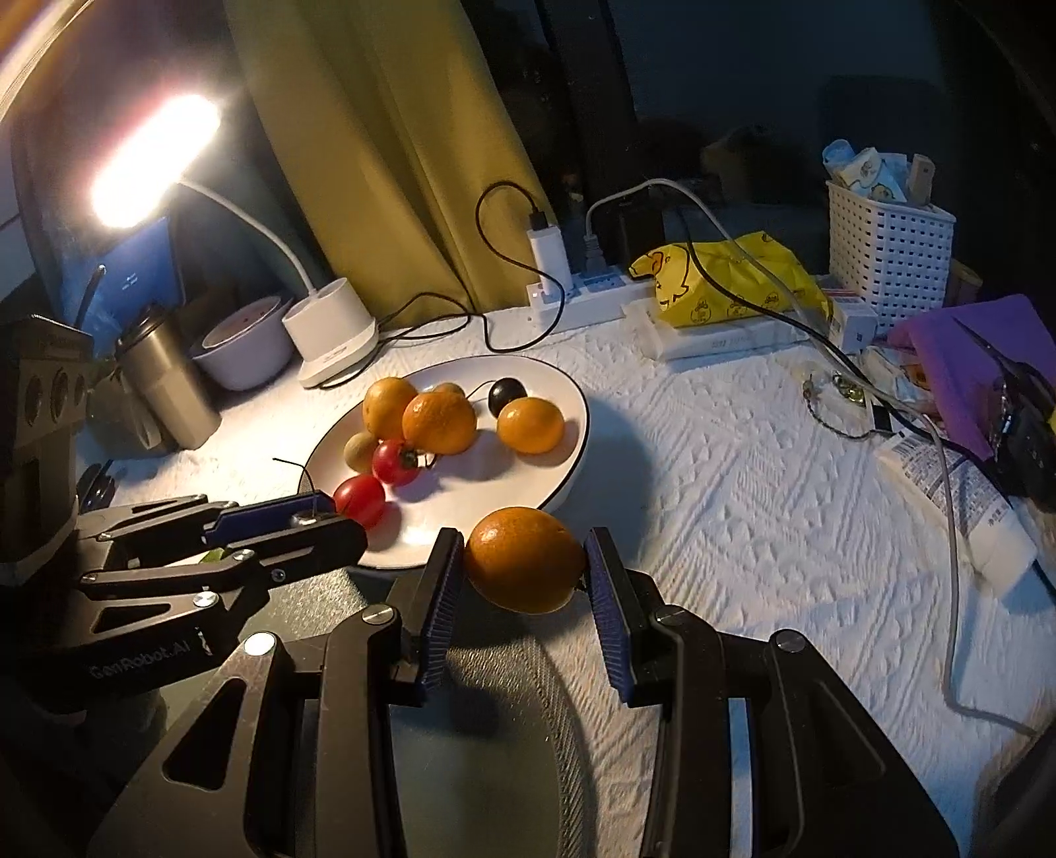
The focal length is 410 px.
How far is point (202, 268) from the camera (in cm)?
43.1
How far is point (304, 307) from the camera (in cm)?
39.2
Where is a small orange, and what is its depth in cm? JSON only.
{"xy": [437, 418], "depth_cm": 22.1}
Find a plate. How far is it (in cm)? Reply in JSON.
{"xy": [489, 478], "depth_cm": 22.7}
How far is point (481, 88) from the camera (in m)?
0.240
